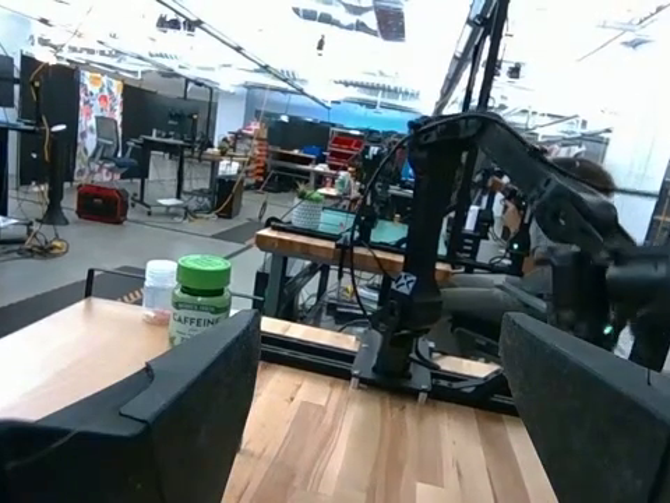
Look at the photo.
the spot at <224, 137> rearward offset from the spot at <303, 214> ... 11.6 feet
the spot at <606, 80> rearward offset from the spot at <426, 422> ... 12.7 feet
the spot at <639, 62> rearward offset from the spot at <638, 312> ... 12.3 feet
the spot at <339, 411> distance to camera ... 2.1 feet
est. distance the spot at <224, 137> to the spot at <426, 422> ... 18.1 feet
